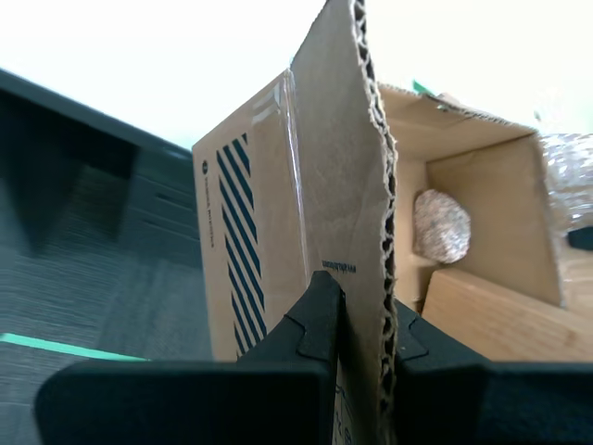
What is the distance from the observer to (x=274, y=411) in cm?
3.5

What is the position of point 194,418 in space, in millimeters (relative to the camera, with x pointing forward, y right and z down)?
(36, -11, 19)

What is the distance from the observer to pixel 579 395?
0.03 m

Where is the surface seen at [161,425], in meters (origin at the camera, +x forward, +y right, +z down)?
(0.036, -0.014, 0.020)

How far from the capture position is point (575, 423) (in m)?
0.04

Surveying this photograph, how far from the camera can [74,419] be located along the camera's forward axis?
36 mm

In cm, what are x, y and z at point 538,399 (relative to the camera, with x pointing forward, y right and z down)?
(3.5, 2.3, 1.7)

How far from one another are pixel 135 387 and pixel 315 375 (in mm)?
17

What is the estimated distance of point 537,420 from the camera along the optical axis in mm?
36

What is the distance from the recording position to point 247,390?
3.4 cm

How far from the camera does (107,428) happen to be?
36mm

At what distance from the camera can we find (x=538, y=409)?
3.5cm

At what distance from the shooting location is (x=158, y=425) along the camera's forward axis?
3.6cm
